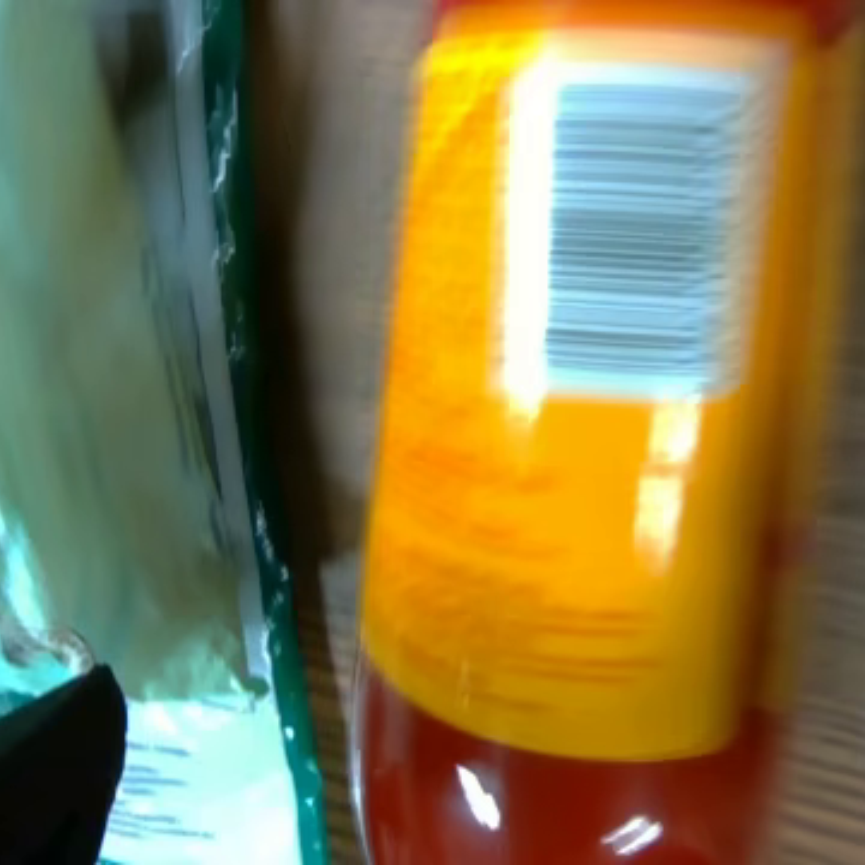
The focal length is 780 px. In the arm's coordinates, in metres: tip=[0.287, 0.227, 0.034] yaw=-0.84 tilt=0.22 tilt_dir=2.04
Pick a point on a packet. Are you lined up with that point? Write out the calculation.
Packet: pixel (6, 476)
Spot straight below the gripper: (500, 716)
Gap right in the image: about -0.071 m
Gap up in the image: about 0.022 m
Image right, in the arm's axes = (cos(yaw), sin(yaw)) = (cos(-0.84), sin(-0.84)) = (0.667, -0.745)
Image up, in the arm's axes = (-sin(yaw), cos(yaw)) = (0.745, 0.667)
Move = gap right * image right + gap up * image up = -0.071 * (0.667, -0.745) + 0.022 * (0.745, 0.667) = (-0.031, 0.068) m
New position = tip + move = (0.287, 0.227) + (-0.031, 0.068) = (0.256, 0.295) m
Length of the move = sqrt((-0.031)^2 + 0.068^2) = 0.075 m
Lined up (within 0.02 m)? 0.075 >= 0.02, so no
